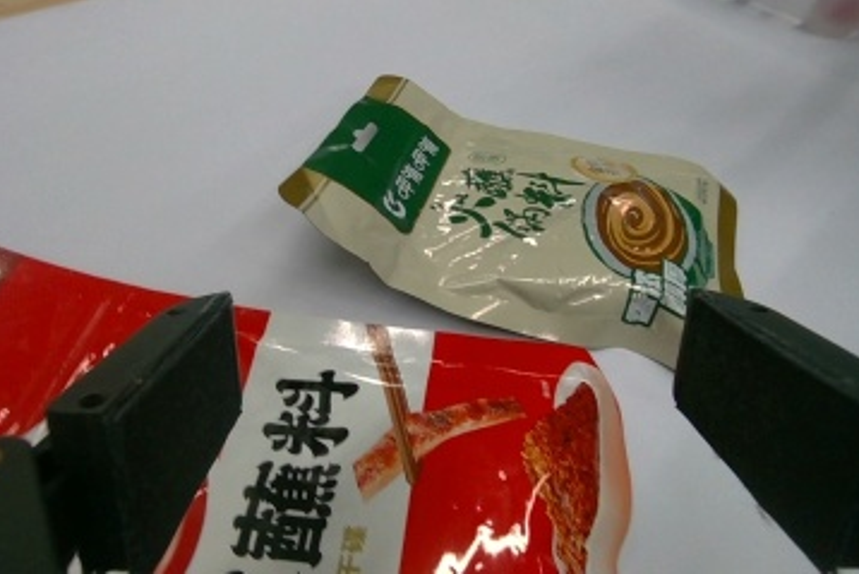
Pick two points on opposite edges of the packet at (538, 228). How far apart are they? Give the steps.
Actual span ≈ 17.8 cm
Edges: (307, 160), (740, 287)
Span in the image = √((740 - 307)² + (287 - 160)²) = 451 px
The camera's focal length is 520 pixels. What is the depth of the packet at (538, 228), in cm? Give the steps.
Depth = focal length × actual span / span in the image = 520 × 17.8 / 451 = 20.5 cm
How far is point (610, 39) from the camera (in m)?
0.333
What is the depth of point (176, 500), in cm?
7.2
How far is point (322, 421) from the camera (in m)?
0.155
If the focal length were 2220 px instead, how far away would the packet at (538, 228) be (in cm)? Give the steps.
Depth = focal length × actual span / span in the image = 2220 × 17.8 / 451 = 87.6 cm
